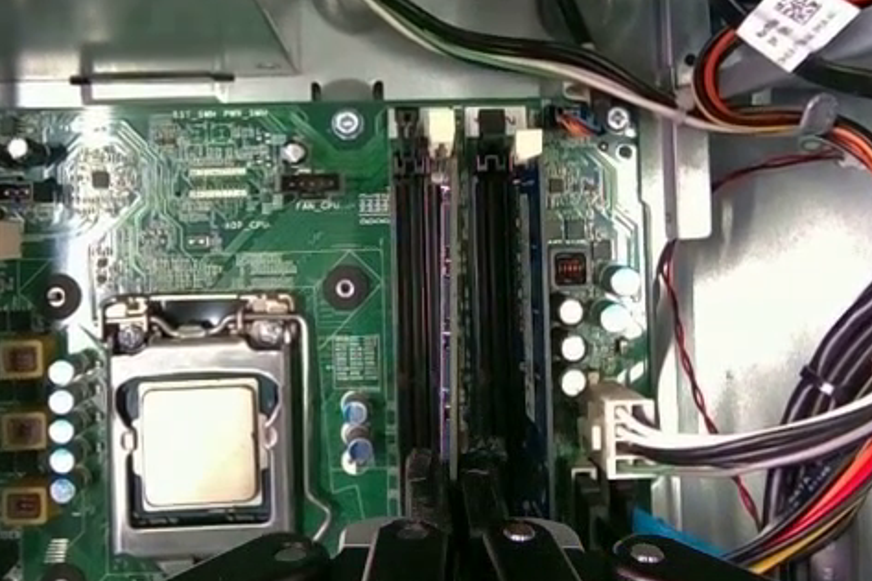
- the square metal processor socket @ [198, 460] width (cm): 3
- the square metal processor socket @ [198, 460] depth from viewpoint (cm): 18
